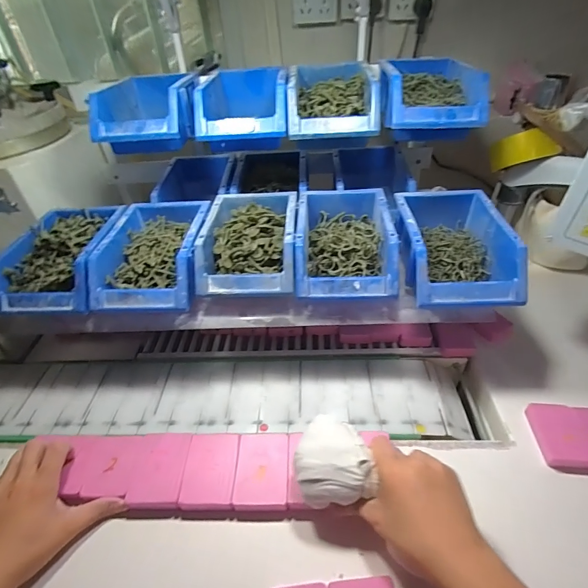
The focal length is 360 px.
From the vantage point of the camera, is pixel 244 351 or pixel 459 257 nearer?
pixel 459 257

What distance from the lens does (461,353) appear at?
51.5 cm

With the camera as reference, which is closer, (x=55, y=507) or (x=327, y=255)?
(x=55, y=507)

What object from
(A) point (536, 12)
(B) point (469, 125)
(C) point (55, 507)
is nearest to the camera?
(C) point (55, 507)

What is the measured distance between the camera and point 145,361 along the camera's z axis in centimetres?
53.9

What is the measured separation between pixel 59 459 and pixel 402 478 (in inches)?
13.93

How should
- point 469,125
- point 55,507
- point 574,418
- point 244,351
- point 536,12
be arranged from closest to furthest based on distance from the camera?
point 55,507
point 574,418
point 469,125
point 244,351
point 536,12

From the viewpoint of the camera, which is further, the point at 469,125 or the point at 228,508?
the point at 469,125

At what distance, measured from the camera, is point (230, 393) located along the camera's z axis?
1.594ft

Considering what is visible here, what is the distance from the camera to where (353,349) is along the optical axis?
54.0 centimetres

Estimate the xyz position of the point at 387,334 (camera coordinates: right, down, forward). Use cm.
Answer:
(14.0, 6.1, 53.4)

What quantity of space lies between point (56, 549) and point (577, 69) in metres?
1.264

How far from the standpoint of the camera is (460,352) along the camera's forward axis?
51.6 cm

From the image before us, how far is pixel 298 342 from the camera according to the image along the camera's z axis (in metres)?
0.553

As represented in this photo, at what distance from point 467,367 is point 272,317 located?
0.306 meters

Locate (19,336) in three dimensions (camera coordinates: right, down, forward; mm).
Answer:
(-450, 71, 585)

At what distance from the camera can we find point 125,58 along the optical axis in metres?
0.878

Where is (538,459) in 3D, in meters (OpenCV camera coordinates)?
(0.278, 0.188, 0.405)

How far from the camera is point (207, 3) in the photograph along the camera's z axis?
0.791 meters

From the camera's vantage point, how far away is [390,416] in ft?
1.456

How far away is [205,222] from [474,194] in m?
0.375

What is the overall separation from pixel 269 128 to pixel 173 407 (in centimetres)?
39.4

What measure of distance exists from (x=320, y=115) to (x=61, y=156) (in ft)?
1.464
